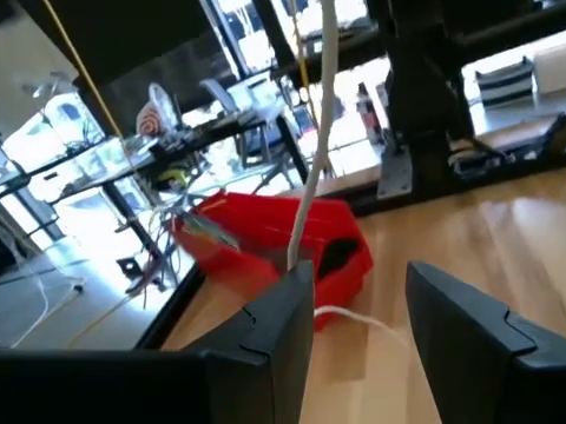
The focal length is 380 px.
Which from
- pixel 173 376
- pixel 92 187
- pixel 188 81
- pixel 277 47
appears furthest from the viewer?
pixel 188 81

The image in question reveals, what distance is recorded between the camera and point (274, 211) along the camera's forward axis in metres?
0.512

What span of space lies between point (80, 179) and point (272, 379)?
9.647 feet

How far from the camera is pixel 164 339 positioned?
1.668 feet

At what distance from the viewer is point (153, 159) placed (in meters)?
2.385

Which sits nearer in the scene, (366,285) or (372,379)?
(372,379)

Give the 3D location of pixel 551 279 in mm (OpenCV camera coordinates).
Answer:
(238, 60, 316)

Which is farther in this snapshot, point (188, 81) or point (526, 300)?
point (188, 81)

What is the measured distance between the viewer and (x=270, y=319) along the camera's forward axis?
69mm

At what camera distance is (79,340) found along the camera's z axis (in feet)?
8.652

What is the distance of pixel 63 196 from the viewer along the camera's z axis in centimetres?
267.2

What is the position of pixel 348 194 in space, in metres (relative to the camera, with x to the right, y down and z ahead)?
(0.112, -0.029, 0.642)

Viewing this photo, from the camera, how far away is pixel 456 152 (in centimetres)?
55.0

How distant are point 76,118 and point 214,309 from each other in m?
3.634

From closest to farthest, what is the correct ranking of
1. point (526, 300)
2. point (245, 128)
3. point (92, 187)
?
point (526, 300) < point (245, 128) < point (92, 187)

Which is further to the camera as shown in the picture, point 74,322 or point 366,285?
point 74,322

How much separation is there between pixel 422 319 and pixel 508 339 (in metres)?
0.028

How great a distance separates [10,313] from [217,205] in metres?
3.927

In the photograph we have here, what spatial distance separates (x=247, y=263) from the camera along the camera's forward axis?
0.402 meters

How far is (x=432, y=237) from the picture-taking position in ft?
1.474

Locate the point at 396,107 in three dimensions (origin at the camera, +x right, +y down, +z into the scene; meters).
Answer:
(0.146, -0.133, 0.476)

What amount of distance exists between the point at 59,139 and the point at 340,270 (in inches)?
156.70

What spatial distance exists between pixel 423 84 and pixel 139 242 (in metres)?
3.632
